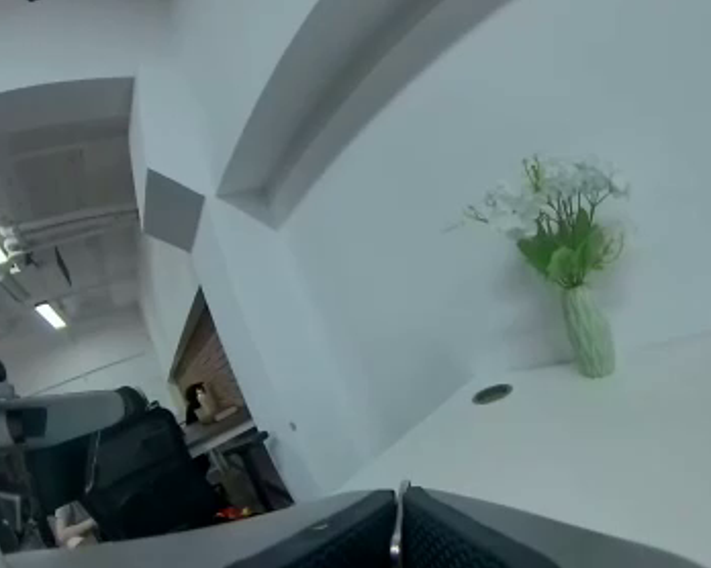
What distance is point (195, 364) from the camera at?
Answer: approximately 2965 millimeters
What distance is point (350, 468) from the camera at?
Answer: approximately 876 millimeters
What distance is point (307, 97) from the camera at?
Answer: approximately 722 millimeters
